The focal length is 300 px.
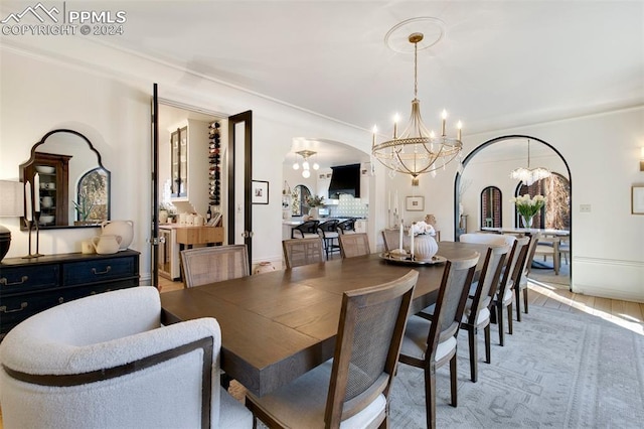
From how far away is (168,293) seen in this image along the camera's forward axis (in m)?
1.62

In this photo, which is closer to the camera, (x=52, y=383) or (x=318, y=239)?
(x=52, y=383)

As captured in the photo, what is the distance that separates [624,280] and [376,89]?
425 centimetres

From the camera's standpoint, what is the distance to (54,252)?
98.2 inches

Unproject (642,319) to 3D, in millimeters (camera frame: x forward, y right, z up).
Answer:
(3350, 3613, -1185)

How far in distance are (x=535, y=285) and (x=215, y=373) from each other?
5.55 m

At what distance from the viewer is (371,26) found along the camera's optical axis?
7.74 ft

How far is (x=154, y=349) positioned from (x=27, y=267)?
2203 mm

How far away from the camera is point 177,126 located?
16.9ft

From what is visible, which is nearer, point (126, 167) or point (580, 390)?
point (580, 390)

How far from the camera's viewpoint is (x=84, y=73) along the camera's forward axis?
2.64 meters

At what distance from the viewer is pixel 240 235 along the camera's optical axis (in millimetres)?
3787

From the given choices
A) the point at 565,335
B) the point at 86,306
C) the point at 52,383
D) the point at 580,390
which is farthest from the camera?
the point at 565,335

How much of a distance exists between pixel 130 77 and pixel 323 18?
1946 millimetres

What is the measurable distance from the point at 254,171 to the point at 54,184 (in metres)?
2.02

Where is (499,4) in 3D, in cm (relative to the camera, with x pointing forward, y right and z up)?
(211, 126, 149)

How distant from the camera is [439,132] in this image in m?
5.64

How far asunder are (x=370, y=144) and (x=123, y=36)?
4.31 metres

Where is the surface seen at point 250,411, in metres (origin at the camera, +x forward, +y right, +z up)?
(1.18, -0.29, -0.78)

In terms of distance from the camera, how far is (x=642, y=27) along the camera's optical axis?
2.40 metres

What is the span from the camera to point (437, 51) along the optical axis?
8.92 feet

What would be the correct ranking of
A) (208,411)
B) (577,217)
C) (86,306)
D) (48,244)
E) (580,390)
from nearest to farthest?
(208,411), (86,306), (580,390), (48,244), (577,217)
